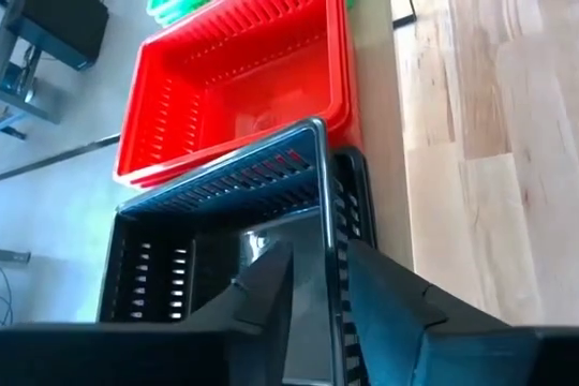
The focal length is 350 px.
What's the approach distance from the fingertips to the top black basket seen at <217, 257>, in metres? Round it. 0.11 metres in the pointing direction.
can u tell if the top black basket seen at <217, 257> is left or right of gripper Left, judging by the image.
